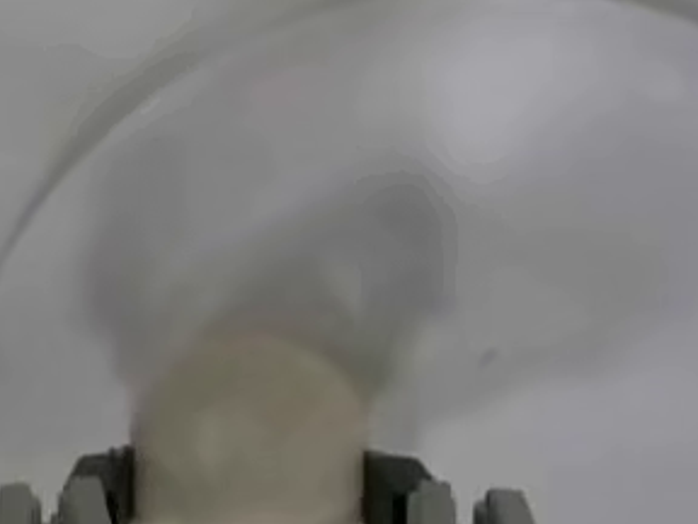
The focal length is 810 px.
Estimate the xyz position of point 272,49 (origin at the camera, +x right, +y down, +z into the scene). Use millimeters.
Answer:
(-23, -62, 237)

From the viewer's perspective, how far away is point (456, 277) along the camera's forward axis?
25.7 centimetres

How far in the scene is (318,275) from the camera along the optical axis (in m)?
0.252

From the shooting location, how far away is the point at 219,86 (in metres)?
0.236

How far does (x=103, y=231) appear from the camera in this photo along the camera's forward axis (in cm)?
23.4

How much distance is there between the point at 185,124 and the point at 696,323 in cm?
16.5

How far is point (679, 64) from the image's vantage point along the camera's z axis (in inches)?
9.81

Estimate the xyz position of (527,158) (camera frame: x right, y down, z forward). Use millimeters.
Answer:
(52, -31, 255)

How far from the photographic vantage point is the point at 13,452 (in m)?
0.233

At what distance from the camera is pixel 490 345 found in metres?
0.258

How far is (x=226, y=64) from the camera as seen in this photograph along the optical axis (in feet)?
0.770

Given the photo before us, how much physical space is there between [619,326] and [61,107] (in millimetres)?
188

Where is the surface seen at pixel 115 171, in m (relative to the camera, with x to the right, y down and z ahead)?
(-0.070, -0.027, 0.232)

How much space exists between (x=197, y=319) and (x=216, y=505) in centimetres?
5.7

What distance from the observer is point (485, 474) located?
25.7 cm

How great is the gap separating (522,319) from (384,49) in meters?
0.092

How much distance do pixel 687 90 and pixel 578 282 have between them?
2.44 inches

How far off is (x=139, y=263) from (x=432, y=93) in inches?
4.00
